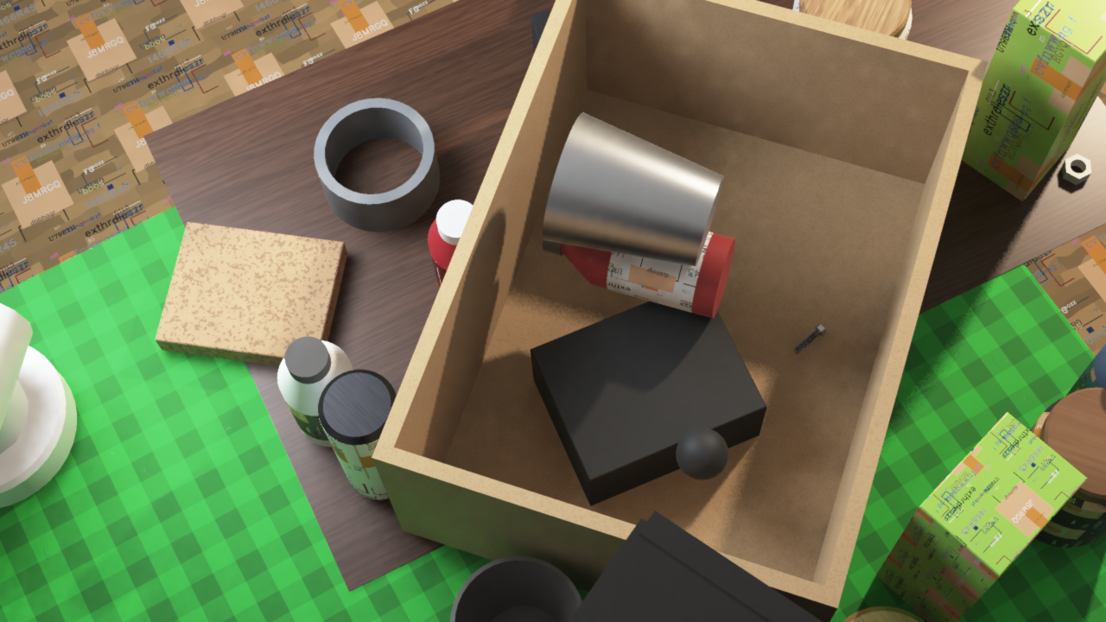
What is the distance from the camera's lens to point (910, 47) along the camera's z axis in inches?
43.80

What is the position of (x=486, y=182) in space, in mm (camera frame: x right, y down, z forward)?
(-45, -86, 1081)

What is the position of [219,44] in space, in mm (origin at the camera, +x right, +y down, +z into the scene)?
(-437, -349, 2104)

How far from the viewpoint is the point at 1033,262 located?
6.385 ft

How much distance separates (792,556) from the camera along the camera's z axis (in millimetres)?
1143

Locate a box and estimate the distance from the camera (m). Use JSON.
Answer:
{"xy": [1037, 91], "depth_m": 1.132}

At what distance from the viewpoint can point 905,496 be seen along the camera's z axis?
45.76 inches

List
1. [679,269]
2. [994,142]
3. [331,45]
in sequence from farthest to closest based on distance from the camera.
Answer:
[331,45] > [994,142] > [679,269]

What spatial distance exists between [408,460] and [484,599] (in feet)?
0.49

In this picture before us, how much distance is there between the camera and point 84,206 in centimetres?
201.5

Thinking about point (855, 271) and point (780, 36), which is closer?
point (780, 36)

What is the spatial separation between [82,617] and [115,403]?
0.16 meters

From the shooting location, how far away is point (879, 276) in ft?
4.03

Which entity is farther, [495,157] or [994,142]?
[994,142]

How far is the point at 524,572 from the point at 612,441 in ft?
0.36

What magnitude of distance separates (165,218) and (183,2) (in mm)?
944

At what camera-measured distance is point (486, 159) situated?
4.203ft

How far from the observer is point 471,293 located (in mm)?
1098
